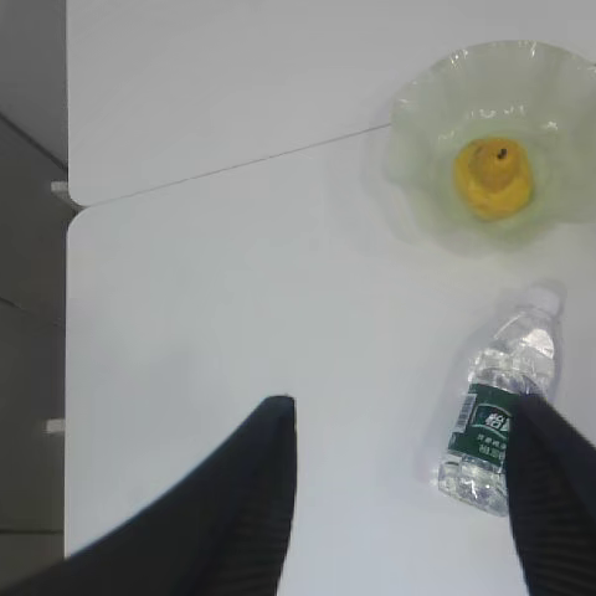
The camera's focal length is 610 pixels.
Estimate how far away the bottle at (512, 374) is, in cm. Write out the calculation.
Physical size ≈ 17.8 cm
Endpoints: (465, 501), (546, 288)
Size in pixels = √((546 − 465)² + (501 − 288)²) = 228 px
Distance = focal length × physical size / size in pixels = 610 × 17.8 / 228 = 47.6 cm
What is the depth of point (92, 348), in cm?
59.8
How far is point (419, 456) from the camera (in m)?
0.506
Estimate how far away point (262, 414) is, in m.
0.107
